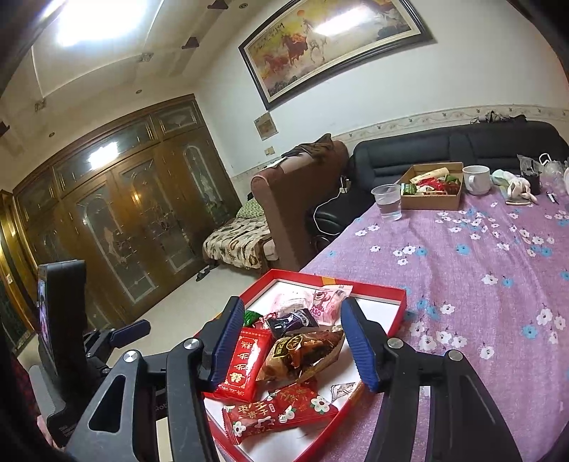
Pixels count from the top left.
Of the spot at pixel column 409, row 143 and the spot at pixel column 369, row 259, the one with the larger depth is the spot at pixel column 409, row 143.
A string stretched from the spot at pixel column 433, row 101 to the spot at pixel column 409, row 143 would measure 44.2cm.
The camera sees the spot at pixel column 355, row 284 at a depth of 29.3cm.
